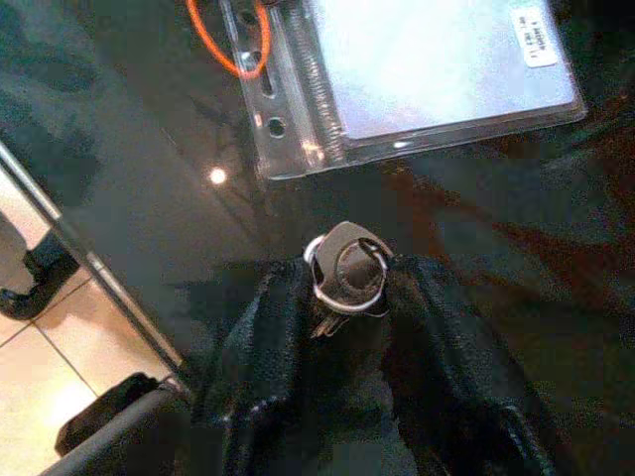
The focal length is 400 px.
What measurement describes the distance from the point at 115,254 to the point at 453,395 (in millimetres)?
90

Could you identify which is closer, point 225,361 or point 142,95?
point 225,361

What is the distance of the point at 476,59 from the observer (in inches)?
4.57

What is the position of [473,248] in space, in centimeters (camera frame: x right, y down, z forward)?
(5.2, 0.5, 13.2)

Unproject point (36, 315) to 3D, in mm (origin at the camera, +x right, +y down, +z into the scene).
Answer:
(-500, 148, 713)

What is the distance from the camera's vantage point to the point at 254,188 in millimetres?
117

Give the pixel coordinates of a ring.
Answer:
[346, 271]

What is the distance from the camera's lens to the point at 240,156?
118 mm

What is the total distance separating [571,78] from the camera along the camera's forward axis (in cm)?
12.3

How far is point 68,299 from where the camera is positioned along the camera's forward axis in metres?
0.718

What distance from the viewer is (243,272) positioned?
0.113 meters

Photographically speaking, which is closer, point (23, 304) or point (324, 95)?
point (324, 95)

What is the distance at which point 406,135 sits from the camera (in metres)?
0.109

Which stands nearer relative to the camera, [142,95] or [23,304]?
[142,95]

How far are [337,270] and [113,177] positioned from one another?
66 millimetres

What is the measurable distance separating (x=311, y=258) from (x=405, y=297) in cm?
2.8

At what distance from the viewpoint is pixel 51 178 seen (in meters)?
0.107

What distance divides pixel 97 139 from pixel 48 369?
0.766 meters
